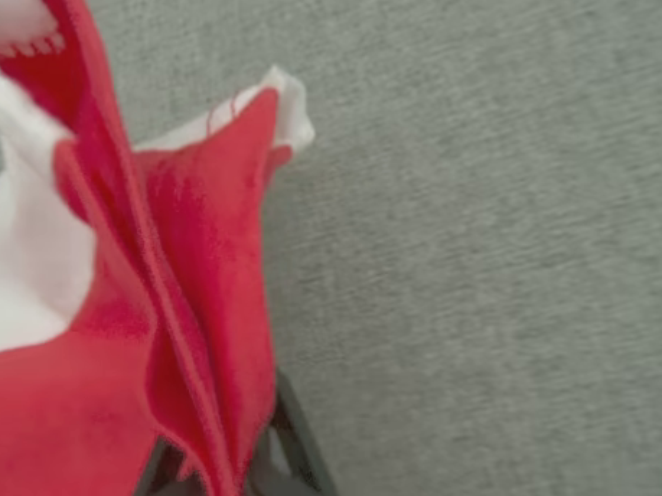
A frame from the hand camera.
The depth of pixel (597, 74) is one hundred sixty-one millimetres.
Going straight from pixel (469, 205) to pixel (427, 121) covers twenty-two millimetres.
Depth-wise, of pixel (469, 205) and pixel (407, 472), the nearer is pixel (407, 472).
From the camera's viewpoint, the farther of pixel (407, 443) and pixel (584, 84) is pixel (584, 84).
The z-distance from the camera to pixel (473, 283) is one hundred forty-two millimetres.
Pixel (427, 121) lies at roughly one hundred sixty-one millimetres from the camera.
